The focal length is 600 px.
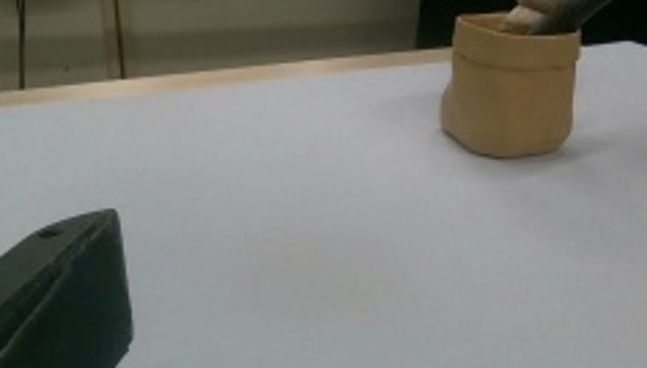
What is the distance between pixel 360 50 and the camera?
177.0 cm

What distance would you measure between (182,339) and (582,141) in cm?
30.9

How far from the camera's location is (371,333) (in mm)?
223

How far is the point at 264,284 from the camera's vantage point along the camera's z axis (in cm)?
24.6

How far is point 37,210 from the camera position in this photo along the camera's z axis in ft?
0.94

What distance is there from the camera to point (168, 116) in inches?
15.50

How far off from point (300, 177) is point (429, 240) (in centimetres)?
8.5

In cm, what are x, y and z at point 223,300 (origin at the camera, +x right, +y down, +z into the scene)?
(-3.9, 4.6, 23.5)

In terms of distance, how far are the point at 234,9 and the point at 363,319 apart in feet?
4.75

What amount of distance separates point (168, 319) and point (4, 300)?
0.16 meters

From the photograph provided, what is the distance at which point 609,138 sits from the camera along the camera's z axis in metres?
0.41

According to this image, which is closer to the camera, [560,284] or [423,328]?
[423,328]

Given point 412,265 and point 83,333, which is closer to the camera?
point 83,333

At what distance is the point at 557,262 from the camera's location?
0.27m

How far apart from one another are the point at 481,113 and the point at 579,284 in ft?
0.44

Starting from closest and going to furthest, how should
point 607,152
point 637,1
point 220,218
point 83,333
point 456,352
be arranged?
point 83,333, point 456,352, point 220,218, point 607,152, point 637,1

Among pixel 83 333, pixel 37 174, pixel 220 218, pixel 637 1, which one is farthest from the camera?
pixel 637 1

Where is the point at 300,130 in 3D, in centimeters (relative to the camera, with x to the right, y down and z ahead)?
(-1.5, -3.5, 38.9)

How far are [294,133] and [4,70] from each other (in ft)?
4.00

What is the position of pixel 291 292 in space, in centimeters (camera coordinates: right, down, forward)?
(-1.3, 4.4, 24.2)

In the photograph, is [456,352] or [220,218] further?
[220,218]

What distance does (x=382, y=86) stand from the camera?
47.6 cm

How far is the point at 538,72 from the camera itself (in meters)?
0.34
